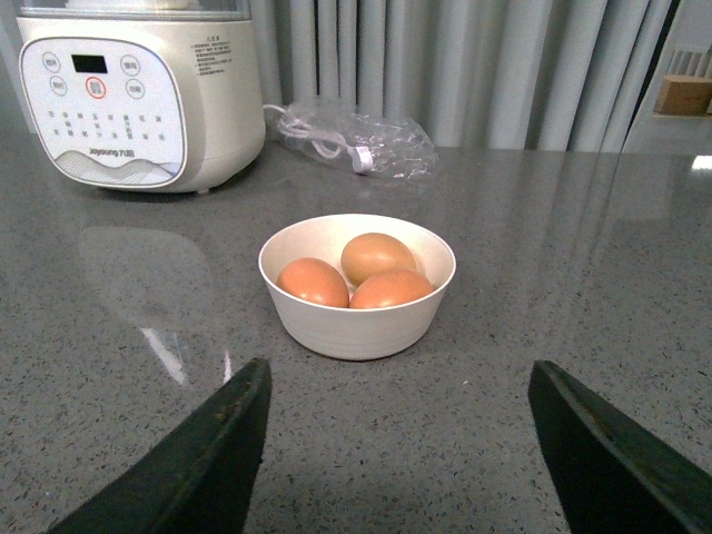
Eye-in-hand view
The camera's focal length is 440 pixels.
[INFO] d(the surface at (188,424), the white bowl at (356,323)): 15.4 cm.
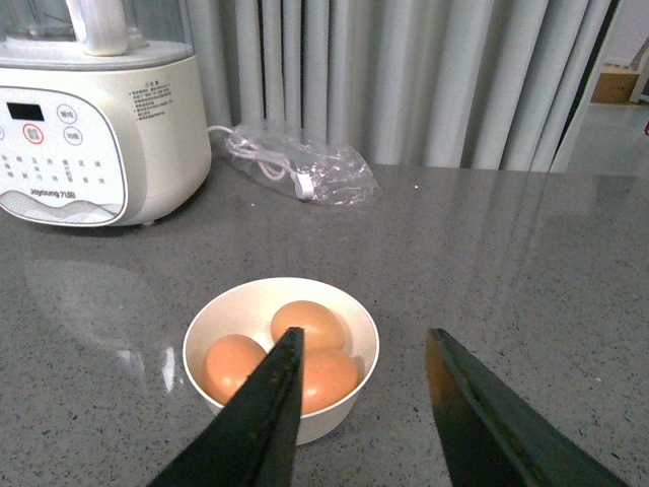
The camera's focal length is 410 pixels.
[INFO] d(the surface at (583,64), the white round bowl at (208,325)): 61.1 cm.
